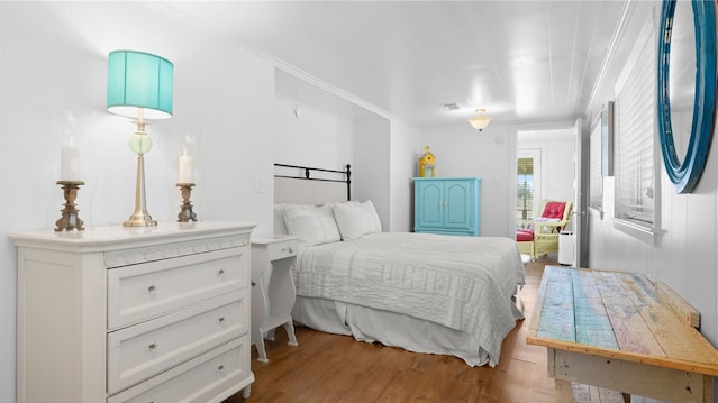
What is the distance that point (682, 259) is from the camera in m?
1.39

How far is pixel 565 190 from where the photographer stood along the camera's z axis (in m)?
8.35

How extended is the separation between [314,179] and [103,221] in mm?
2873

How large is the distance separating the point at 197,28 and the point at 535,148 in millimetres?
7634

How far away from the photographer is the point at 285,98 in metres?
4.32

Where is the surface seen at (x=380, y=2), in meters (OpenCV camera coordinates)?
(0.12, -1.13, 2.37)

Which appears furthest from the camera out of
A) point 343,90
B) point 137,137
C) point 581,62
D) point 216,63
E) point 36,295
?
point 343,90

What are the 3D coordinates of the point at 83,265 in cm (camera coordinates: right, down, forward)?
(-98, 23, 148)

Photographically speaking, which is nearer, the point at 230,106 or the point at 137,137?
the point at 137,137

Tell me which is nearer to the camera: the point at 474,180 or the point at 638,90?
the point at 638,90

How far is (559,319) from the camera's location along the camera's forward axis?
136 centimetres

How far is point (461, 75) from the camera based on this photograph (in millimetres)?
3743

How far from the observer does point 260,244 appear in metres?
2.73

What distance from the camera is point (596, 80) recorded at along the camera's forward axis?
3.78 m

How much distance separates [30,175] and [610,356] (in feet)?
7.36

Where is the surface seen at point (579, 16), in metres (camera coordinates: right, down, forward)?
(1.32, -1.11, 2.49)

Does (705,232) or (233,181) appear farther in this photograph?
(233,181)

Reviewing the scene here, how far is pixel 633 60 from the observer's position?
2.49m

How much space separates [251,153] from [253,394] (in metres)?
1.66

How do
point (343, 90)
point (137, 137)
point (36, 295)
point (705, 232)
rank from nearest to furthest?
1. point (705, 232)
2. point (36, 295)
3. point (137, 137)
4. point (343, 90)

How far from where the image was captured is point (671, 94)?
4.93 feet

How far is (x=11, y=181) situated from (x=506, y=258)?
126 inches

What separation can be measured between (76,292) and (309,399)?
129cm
